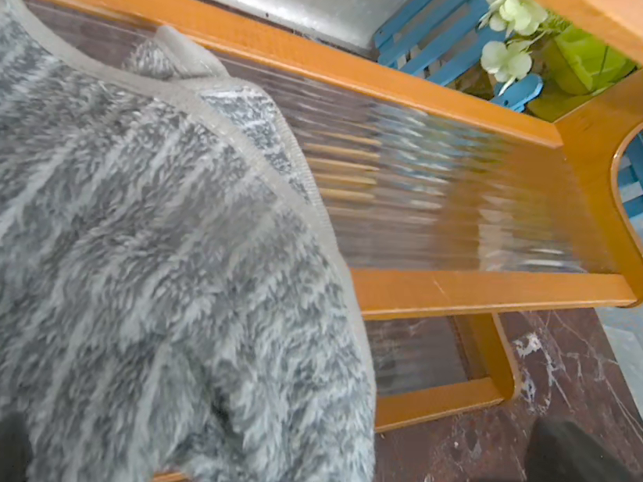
Prompt: Depth to the surface at x=187, y=437, please.
[A] 0.696 m
[B] 0.326 m
[C] 1.488 m
[D] 0.153 m
Response: [D]

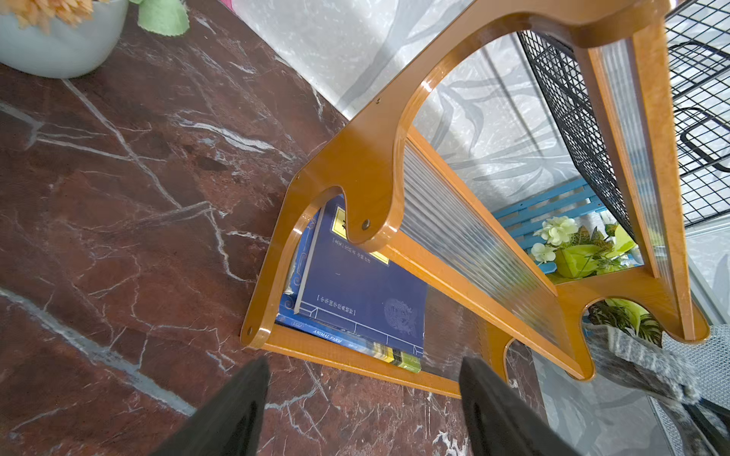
Prompt: Depth to the surface at x=165, y=59, please.
[A] 0.756 m
[B] 0.447 m
[C] 0.156 m
[D] 0.264 m
Response: [D]

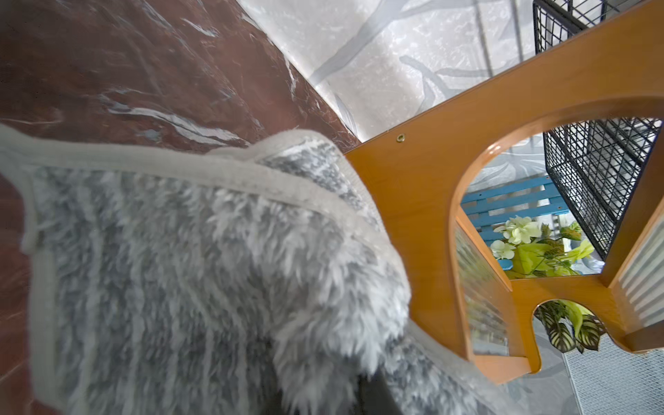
Prompt: Depth to the surface at x=535, y=403, please.
[A] 2.479 m
[B] 4.898 m
[C] 1.254 m
[D] 0.635 m
Response: [D]

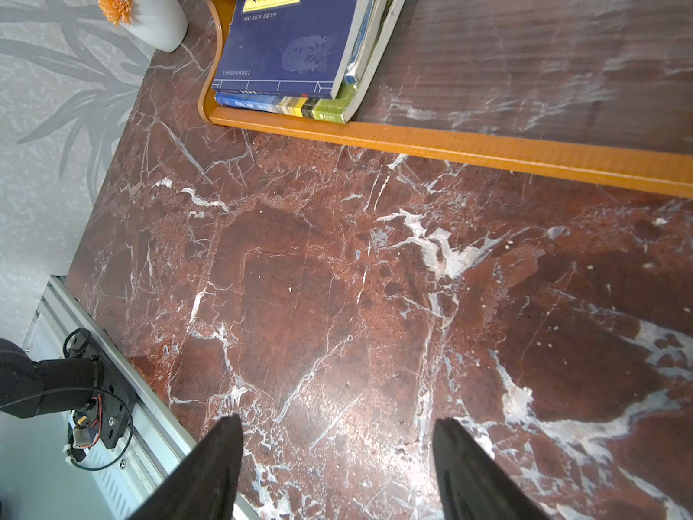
Prompt: Depth to the surface at x=88, y=118, please.
[A] 0.081 m
[B] 0.554 m
[C] 0.292 m
[D] 0.154 m
Response: [B]

